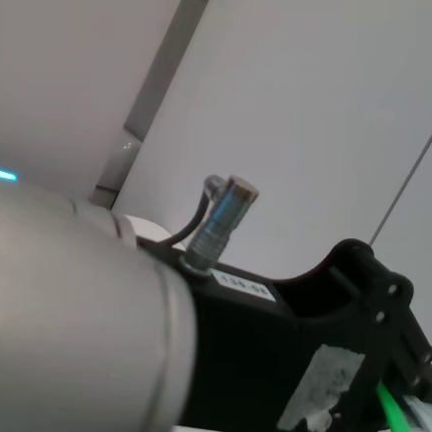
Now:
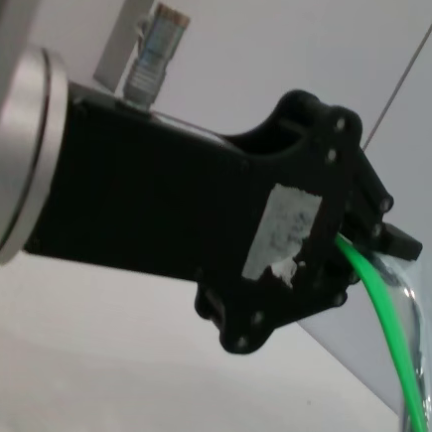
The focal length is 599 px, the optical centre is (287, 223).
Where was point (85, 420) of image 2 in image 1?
out of view
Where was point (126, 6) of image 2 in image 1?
[154, 65]
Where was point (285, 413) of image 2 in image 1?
out of view
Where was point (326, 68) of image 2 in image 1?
[349, 133]
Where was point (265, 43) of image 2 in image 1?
[289, 106]
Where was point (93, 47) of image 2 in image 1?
[122, 104]
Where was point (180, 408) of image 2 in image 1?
out of view
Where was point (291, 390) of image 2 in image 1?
out of view
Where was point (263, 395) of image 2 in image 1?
out of view
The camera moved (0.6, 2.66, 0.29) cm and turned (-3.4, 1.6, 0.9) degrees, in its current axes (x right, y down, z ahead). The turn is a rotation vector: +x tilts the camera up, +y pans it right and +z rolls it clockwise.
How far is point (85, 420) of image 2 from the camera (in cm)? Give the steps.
Same point in image 1: out of view, so can't triangulate
Depth by eye ≈ 29.8 cm
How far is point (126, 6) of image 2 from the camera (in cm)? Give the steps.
Same point in image 1: (154, 65)
Lens distortion: small
With the camera's turn undone = (154, 65) rotated by (3.4, -1.6, -0.9) degrees = (131, 27)
Shift in y = 27 − 6 = 21 px
Pixels from centre = 27 − 223 = -196 px
Depth = (focal length × move down − pixels from centre × move ahead) ÷ shift = (599 × 2.66 − (-196) × 0.29) ÷ 21 = (1593.34 − (-56.84)) ÷ 21 = 1650.18 ÷ 21 = 78.6 cm
